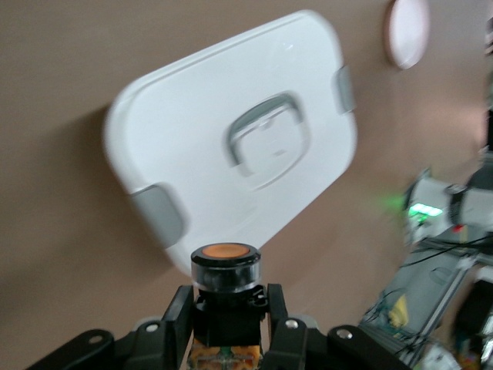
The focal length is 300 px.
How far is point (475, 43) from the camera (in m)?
1.104
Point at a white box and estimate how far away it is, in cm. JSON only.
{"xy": [232, 150], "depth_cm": 32.5}
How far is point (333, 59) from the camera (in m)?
0.402
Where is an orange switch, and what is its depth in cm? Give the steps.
Position in the image: (225, 273)
Opposite edges: (191, 268), (259, 268)
Span in pixels = 259 - 191 = 68 px
Actual span: about 3.4 cm
Distance = focal length * actual span / span in pixels = 300 * 3.4 / 68 = 15.0 cm
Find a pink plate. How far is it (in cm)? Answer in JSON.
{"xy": [407, 31], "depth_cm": 77.7}
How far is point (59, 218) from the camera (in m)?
0.371
